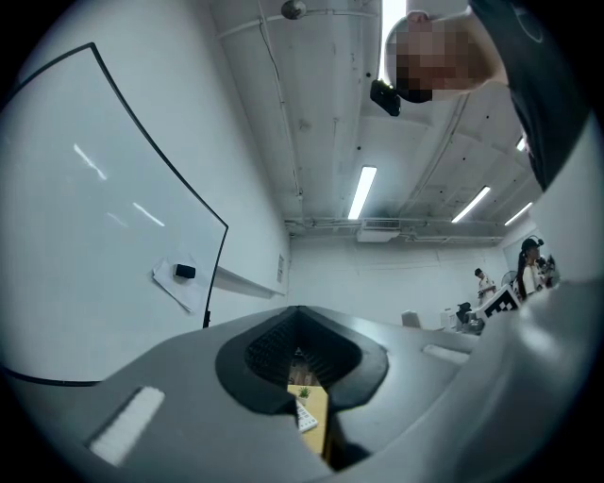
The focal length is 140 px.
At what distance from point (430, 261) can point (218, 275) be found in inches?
197.60

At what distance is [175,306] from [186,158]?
85.3cm

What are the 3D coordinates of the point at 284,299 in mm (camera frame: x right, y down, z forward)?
(-404, 1440, 3307)

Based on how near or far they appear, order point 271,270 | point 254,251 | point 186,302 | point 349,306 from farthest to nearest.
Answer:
point 349,306
point 271,270
point 254,251
point 186,302

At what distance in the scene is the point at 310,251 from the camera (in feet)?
12.653

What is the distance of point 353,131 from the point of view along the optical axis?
1679mm

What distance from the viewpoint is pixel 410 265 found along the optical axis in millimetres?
3347

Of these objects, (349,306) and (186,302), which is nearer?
(186,302)

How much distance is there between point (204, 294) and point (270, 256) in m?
1.669

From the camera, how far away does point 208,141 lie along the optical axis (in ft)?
2.774

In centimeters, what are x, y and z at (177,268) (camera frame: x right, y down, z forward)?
(-55.7, 12.6, 52.0)

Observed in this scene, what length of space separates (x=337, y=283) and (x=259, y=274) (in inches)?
87.71

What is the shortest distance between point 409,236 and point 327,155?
298.0cm

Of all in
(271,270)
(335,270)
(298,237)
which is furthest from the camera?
(298,237)

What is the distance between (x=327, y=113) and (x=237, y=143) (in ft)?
4.204

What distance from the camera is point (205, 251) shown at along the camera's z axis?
73.8 cm

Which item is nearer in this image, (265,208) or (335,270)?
(265,208)

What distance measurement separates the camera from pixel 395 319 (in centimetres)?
284.9

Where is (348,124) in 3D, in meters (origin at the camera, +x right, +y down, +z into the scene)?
(0.684, -1.667, 1.659)

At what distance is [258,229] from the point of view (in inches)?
74.61

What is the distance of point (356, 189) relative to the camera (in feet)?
6.888

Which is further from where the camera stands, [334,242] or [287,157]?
[334,242]

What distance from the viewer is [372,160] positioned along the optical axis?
219.4 cm
